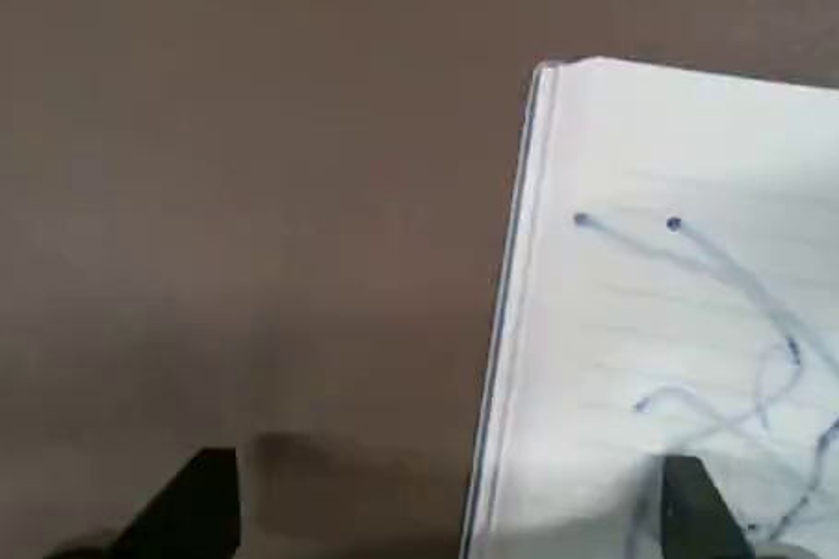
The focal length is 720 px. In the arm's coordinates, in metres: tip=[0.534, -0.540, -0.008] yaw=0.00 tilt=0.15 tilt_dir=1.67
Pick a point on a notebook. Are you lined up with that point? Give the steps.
Notebook: at (804, 288)
Going straight down, the gripper lands at: (453, 463)
Error right in the picture ≈ 0.071 m
Error up in the picture ≈ 0.038 m
Picture right, in the arm's axes = (cos(yaw), sin(yaw)) = (cos(0.00), sin(0.00)) = (1.000, 0.000)
Picture up, in the arm's axes = (-sin(yaw), cos(yaw)) = (0.000, 1.000)
Move = error right · picture right + error up · picture up = 0.071 · (1.000, 0.000) + 0.038 · (0.000, 1.000) = (0.071, 0.038) m
New position = tip + move = (0.534, -0.540) + (0.071, 0.038) = (0.605, -0.502) m
Distance to move = √(0.071² + 0.038²) = 0.081 m
Lined up (within 0.02 m)? 0.081 ≥ 0.02, so no
